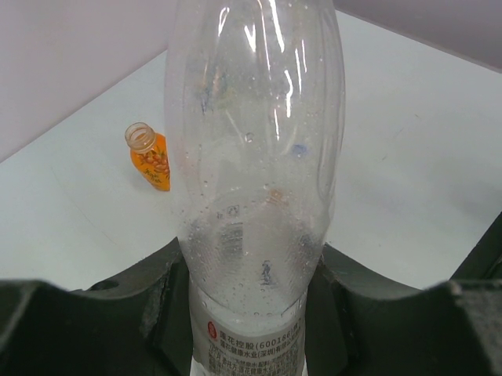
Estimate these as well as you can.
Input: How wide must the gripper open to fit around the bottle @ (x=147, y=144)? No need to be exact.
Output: Approx. 5 centimeters
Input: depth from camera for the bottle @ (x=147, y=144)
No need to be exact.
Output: Approx. 43 centimeters
